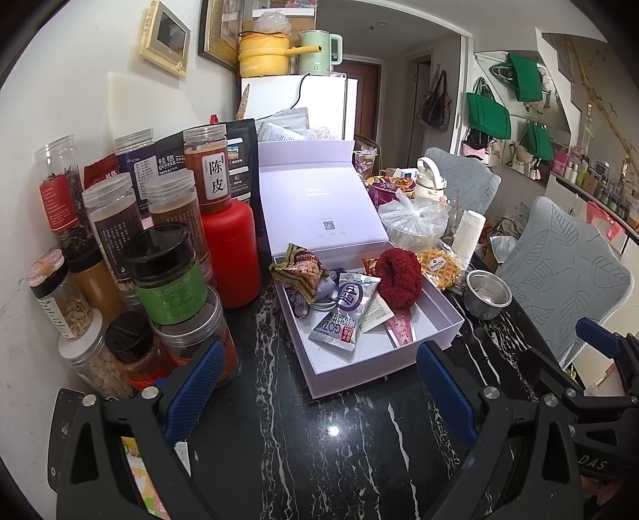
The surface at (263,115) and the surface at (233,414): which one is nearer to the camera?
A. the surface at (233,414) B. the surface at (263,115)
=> A. the surface at (233,414)
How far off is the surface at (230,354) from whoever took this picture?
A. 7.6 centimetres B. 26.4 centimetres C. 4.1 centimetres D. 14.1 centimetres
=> B. 26.4 centimetres
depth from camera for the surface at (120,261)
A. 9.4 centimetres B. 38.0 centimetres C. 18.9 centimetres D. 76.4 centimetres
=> C. 18.9 centimetres
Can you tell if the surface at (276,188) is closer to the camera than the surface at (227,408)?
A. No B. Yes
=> A. No
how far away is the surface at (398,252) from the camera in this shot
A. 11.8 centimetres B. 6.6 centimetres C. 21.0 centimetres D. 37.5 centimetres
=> D. 37.5 centimetres
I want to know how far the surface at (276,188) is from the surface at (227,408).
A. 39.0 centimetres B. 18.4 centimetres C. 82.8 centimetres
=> A. 39.0 centimetres
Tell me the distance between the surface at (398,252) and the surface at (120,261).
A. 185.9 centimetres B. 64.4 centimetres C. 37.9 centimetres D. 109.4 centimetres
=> C. 37.9 centimetres
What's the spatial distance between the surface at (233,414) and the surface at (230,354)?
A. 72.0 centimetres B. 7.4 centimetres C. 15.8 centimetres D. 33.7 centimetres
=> B. 7.4 centimetres
